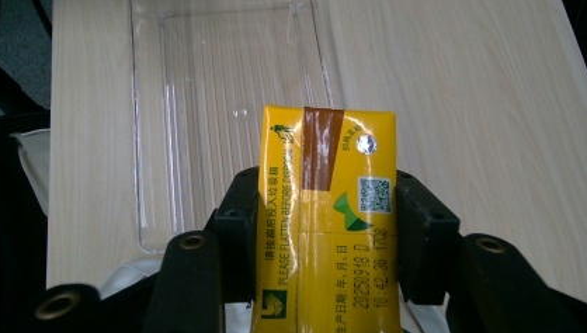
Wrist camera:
<question>Find the distance between the carton near (x=329, y=224) and the tray near (x=226, y=104). In mm, please. Answer in JSON.</question>
<answer>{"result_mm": 265}</answer>
<question>What's the distance to point (x=141, y=270) from the camera position (mm)? Answer in JSON.</question>
<answer>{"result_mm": 259}</answer>
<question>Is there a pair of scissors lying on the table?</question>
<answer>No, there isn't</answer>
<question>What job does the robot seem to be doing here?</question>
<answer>Moving a drink carton</answer>
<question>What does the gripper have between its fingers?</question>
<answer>A yellow drink carton</answer>
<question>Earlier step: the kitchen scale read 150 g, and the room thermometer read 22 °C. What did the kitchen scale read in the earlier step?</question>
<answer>The kitchen scale read 150 g.</answer>
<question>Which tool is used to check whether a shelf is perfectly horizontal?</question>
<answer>A spirit level</answer>
